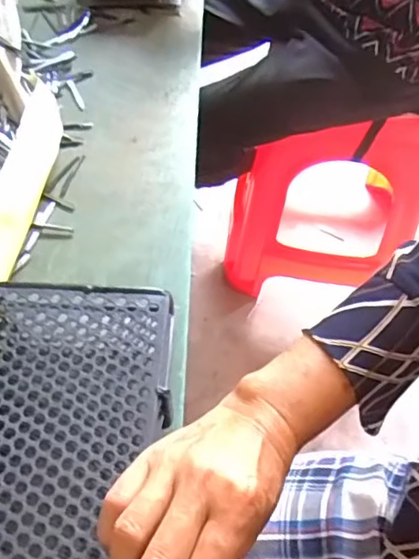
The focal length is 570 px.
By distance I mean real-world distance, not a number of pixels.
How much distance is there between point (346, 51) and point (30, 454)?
0.736 meters

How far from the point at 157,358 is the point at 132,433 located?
0.060m

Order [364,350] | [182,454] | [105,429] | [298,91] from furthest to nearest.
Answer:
1. [298,91]
2. [105,429]
3. [364,350]
4. [182,454]

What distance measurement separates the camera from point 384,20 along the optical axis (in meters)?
0.828

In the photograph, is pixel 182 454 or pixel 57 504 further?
pixel 57 504

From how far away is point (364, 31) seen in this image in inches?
33.44

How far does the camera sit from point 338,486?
468 millimetres

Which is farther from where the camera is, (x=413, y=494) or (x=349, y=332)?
(x=413, y=494)

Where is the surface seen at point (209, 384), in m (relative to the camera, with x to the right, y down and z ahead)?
(-0.001, 0.205, 1.142)

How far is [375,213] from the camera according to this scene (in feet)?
4.696

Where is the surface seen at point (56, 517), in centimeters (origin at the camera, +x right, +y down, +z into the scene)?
(-9.5, 14.7, 35.8)

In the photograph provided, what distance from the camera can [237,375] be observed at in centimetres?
116.4

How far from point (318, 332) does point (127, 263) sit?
0.810 ft

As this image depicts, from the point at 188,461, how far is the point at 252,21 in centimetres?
94.7

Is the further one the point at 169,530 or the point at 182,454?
the point at 182,454

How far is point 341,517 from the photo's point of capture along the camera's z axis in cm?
44.9

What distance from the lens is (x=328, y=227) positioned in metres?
1.436

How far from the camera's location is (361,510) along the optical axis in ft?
1.475

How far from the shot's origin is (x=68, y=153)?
0.663 meters

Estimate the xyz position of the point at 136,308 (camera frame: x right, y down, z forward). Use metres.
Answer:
(-0.058, 0.023, 0.454)

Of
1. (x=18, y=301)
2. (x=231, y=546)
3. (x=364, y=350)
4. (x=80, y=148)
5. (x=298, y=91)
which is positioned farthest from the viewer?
(x=298, y=91)

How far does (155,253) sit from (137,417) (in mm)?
217

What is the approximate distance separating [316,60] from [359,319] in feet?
1.999
